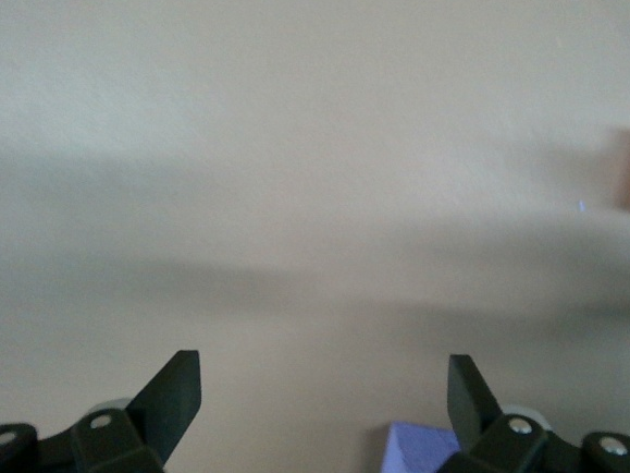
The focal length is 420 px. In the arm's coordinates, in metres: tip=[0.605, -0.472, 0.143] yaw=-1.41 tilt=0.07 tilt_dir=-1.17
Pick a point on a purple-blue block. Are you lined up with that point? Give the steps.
Purple-blue block: at (417, 448)
Going straight down, the gripper lands at: (324, 286)
Error right in the image ≈ 0.064 m
Error up in the image ≈ -0.115 m
Image right, in the arm's axes = (cos(yaw), sin(yaw)) = (cos(-1.41), sin(-1.41)) = (0.160, -0.987)
Image up, in the arm's axes = (-sin(yaw), cos(yaw)) = (0.987, 0.160)
Move = error right × image right + error up × image up = 0.064 × (0.160, -0.987) + (-0.115) × (0.987, 0.160) = (-0.103, -0.082) m
New position = tip + move = (0.605, -0.472) + (-0.103, -0.082) = (0.502, -0.554) m
Length of the move = √((-0.103)² + (-0.082)²) = 0.132 m
Lined up (within 0.02 m)? 0.132 ≥ 0.02, so no
